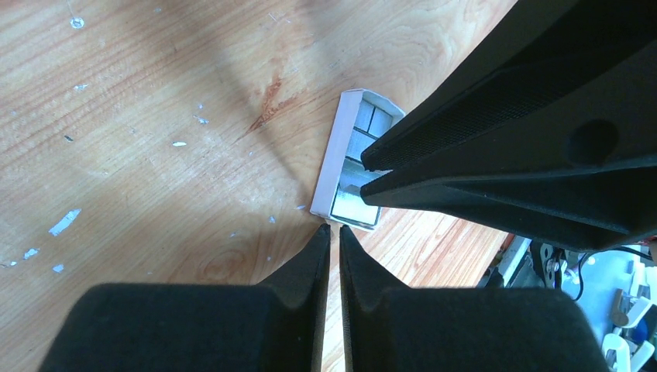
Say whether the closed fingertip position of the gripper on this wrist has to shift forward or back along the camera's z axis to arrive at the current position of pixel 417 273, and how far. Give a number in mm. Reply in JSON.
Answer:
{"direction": "forward", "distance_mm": 55}

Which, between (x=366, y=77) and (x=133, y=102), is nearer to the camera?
(x=133, y=102)

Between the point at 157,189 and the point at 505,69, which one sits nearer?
the point at 505,69

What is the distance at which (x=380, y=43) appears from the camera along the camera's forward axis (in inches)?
6.17

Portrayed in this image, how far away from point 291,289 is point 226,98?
72 mm

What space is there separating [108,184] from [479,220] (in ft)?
0.393

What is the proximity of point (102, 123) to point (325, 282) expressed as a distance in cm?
8.6

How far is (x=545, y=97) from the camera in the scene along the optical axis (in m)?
0.088

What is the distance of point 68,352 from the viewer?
0.099 ft

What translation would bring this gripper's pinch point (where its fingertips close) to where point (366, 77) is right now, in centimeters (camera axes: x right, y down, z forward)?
(1.6, -7.0, 0.5)

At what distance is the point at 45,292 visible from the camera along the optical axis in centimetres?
9.2

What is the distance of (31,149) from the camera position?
0.086 metres

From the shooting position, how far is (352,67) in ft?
0.488

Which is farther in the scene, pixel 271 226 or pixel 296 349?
pixel 271 226

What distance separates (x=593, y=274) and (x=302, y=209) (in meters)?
0.531

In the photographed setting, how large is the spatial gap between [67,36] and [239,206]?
0.069 metres

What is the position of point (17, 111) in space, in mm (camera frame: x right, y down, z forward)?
(-80, -20, 84)

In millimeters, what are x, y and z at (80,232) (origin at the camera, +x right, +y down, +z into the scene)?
(-73, 12, 95)

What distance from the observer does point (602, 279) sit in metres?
0.527

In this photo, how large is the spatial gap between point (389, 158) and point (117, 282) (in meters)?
0.100

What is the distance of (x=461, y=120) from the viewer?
0.331ft

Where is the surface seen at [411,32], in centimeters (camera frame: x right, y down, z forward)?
(3.9, -8.0, 16.9)

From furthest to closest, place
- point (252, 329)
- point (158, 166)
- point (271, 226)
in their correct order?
point (271, 226), point (158, 166), point (252, 329)

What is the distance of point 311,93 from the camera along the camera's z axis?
13.7cm

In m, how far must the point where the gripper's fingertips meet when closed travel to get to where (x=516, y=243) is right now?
0.229

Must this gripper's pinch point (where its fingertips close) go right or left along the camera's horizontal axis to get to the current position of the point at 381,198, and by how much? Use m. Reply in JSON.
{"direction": "right", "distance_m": 0.017}

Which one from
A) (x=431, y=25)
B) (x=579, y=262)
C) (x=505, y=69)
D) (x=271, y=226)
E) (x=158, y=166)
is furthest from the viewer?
(x=579, y=262)
